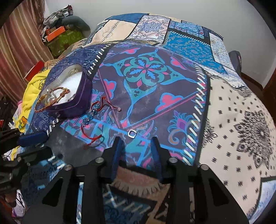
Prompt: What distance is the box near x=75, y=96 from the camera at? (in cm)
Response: About 12.2 cm

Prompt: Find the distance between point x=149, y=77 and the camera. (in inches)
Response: About 5.8 in

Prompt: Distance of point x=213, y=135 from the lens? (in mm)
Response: About 115 mm

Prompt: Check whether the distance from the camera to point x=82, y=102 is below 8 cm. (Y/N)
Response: N

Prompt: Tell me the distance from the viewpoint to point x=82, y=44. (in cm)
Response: About 73.8 cm

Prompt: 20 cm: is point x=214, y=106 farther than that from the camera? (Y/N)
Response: N

